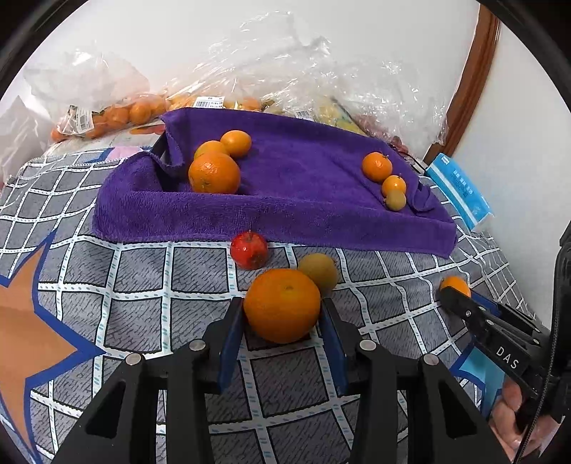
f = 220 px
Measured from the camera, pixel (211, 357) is 71 mm away.
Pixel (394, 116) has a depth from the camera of 300 mm.
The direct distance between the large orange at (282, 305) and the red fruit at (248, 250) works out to 46 mm.
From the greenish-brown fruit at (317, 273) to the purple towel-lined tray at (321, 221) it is 41 mm.
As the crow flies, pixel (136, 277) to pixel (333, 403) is 138 mm.
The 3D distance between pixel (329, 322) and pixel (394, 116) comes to 381 mm.
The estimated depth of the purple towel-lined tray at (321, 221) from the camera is 154 mm.
